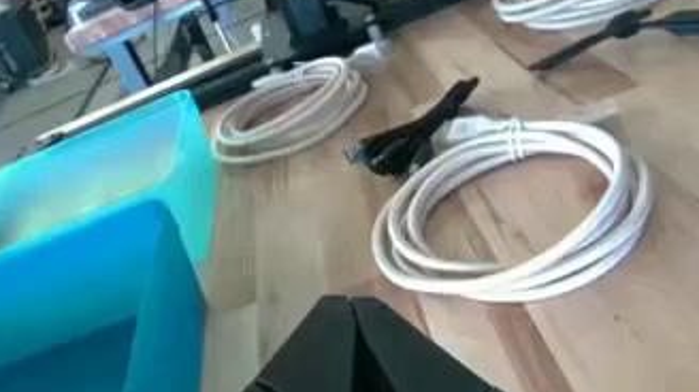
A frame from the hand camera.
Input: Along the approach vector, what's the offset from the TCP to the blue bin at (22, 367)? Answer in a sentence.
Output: The along-axis distance from the fingertips to the blue bin at (22, 367) works out to 30.0 cm.
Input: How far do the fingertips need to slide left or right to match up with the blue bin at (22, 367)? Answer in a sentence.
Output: The left/right gap between the gripper fingers and the blue bin at (22, 367) measures 19.3 cm to the left.
